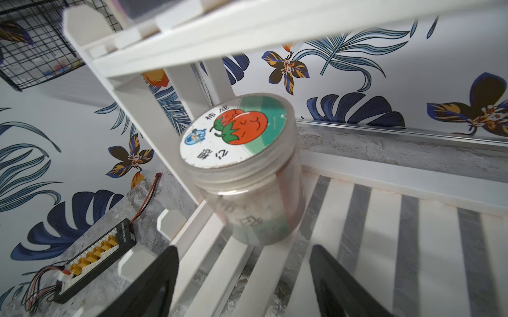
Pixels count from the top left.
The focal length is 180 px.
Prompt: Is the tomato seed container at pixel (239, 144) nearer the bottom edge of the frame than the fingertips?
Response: no

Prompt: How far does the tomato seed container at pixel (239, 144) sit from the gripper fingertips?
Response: 6 cm

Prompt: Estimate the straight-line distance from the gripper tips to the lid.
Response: 7 cm

